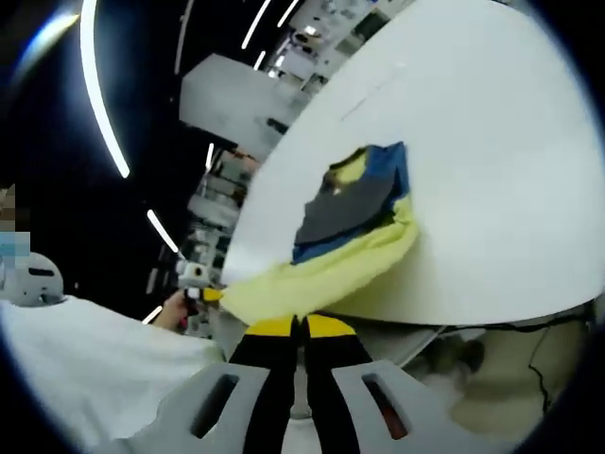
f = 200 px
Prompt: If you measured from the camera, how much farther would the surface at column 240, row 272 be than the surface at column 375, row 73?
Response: 59.7 cm

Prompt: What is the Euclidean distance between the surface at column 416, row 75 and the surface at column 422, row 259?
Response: 42.2 cm

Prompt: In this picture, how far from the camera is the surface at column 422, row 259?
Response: 21.6 cm

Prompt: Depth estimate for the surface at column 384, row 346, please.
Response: 20.5 cm

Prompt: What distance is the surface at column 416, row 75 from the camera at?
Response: 30.6 cm

